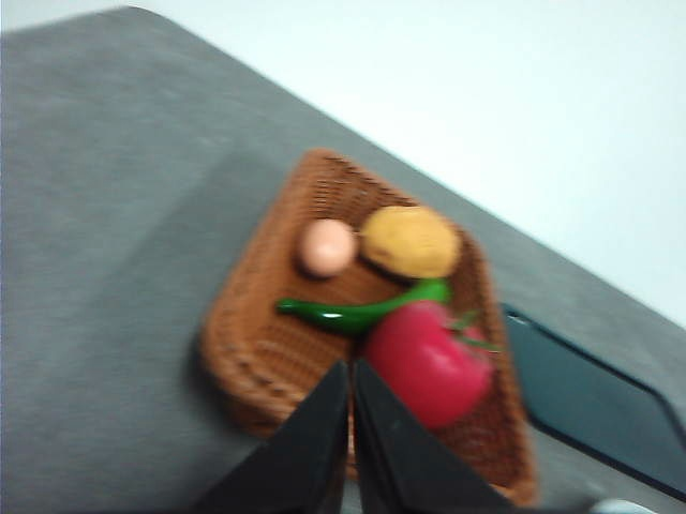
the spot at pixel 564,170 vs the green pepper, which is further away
the spot at pixel 564,170
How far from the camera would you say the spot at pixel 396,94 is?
704 millimeters
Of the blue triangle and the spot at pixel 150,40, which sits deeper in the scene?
no blue triangle in view
